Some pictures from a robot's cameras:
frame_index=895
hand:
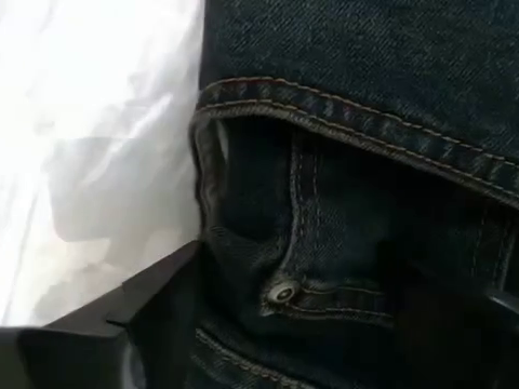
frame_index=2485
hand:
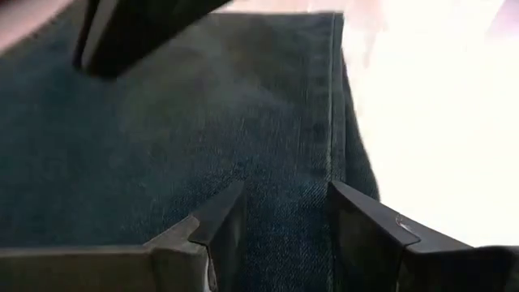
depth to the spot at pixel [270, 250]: 10.6 cm
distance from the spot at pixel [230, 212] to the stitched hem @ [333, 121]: 8.9 cm
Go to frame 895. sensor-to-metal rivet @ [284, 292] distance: 9.9 cm
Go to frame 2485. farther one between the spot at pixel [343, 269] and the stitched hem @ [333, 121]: the stitched hem @ [333, 121]
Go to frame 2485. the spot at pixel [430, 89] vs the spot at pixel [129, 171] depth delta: 6.6 cm
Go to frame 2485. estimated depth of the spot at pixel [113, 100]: 16.8 cm
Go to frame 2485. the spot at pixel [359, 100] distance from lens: 19.9 cm
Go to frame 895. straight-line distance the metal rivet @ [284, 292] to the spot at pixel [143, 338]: 4.5 cm
